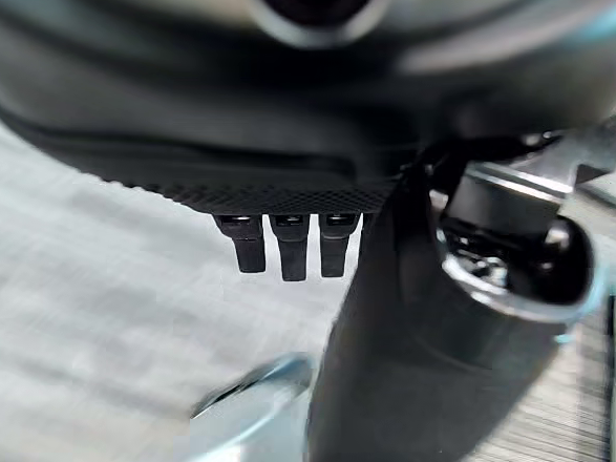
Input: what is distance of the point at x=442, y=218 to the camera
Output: 0.055 metres
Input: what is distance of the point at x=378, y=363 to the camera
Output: 0.061 metres
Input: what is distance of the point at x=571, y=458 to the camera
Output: 0.621 metres
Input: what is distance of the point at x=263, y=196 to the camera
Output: 0.082 metres
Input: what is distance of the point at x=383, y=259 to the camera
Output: 0.061 metres
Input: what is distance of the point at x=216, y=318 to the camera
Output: 0.584 metres
